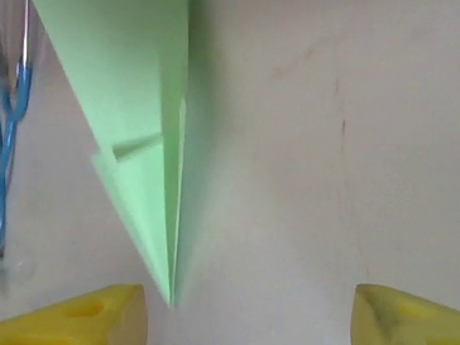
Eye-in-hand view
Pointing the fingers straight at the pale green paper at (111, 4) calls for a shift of 6.8 cm to the left and 1.8 cm up.
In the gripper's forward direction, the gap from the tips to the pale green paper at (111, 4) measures 17.8 cm.
